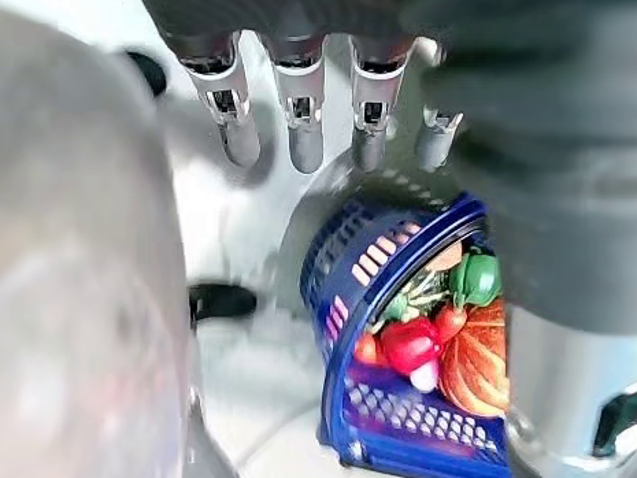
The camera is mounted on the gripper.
**Question:** What's the length of the vector from point [552, 322] to point [378, 60] in millimeters? No need to be exact. Spell it out.
**Answer:** eighty-four millimetres

**Question:** By how much does the camera's distance to point [374, 464] exceed its distance to point [558, 36] in millimeters? No need to be exact. Spell it out.
**Answer:** four hundred nine millimetres

**Question:** Is point [314, 223] at a shallower depth than point [552, 322]? Answer yes or no.
**Answer:** no

**Question:** Which lies at a shorter distance from the camera: point [260, 219] or point [614, 459]?
**Answer:** point [614, 459]

**Question:** i need the depth for point [378, 60]
Report lengths in millimeters. No need to be exact. Spell it out.
**Answer:** one hundred seventeen millimetres

**Question:** Find the real distance, not the image one, between point [558, 36] and point [260, 219]. Report lengths in millimeters. No need to be exact. Spell it out.
**Answer:** six hundred seventy-eight millimetres

**Question:** What's the 3D distance point [374, 464] to point [614, 459] in millimeters? No need to be exact. Spell it out.
**Answer:** four hundred forty-six millimetres

